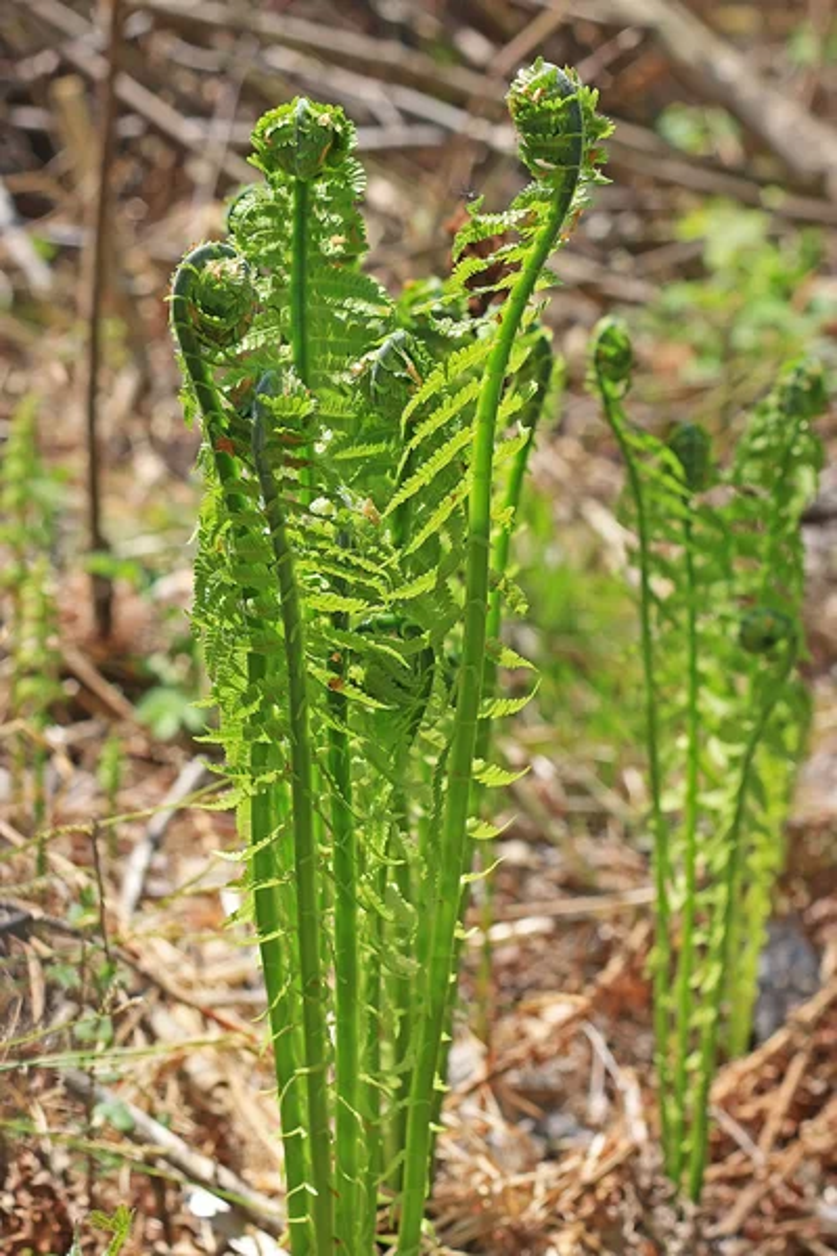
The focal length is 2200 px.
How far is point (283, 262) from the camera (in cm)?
75.3
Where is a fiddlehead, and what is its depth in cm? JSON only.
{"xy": [628, 444], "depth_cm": 88.7}
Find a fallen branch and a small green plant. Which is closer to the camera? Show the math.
Fallen branch: pixel (183, 1154), depth ~ 89.0 cm
Small green plant: pixel (716, 710), depth ~ 100.0 cm
Comparison: 89.0 < 100.0
Answer: fallen branch
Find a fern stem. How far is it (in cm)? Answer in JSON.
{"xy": [342, 798], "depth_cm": 73.6}
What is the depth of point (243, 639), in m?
0.72
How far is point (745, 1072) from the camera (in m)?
1.10
